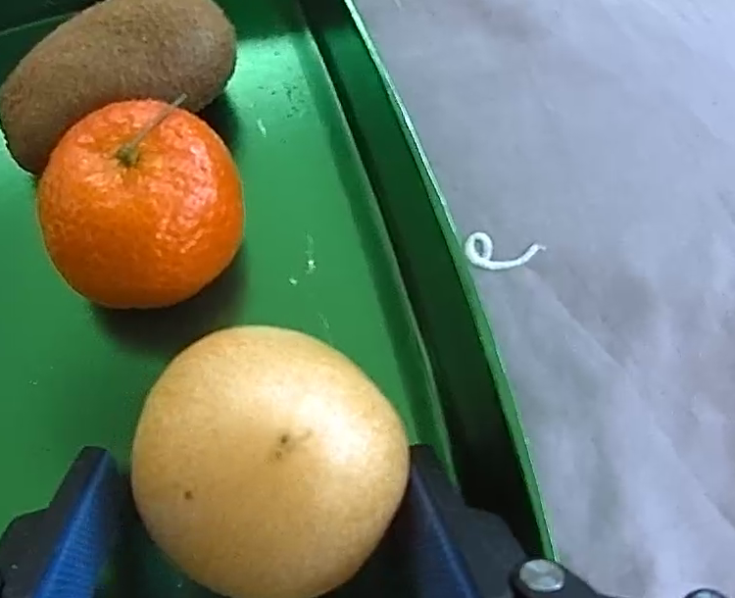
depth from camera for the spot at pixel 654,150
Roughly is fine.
17cm
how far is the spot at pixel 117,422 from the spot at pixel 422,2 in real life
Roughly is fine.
16cm
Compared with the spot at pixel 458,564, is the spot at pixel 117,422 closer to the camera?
no
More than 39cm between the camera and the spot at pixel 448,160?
no
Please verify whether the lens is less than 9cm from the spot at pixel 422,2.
no
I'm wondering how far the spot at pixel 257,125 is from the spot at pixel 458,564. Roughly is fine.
13cm
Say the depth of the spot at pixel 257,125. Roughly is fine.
16cm
